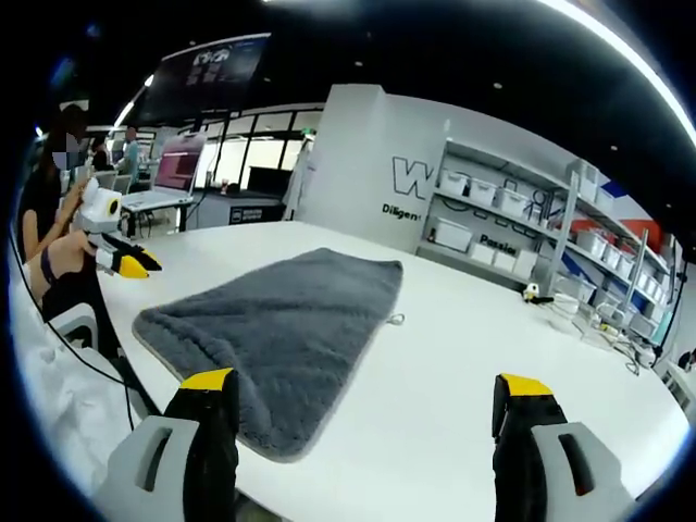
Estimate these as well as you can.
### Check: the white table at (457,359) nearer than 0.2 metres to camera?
No

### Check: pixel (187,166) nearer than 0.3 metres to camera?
No

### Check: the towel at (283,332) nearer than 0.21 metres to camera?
No

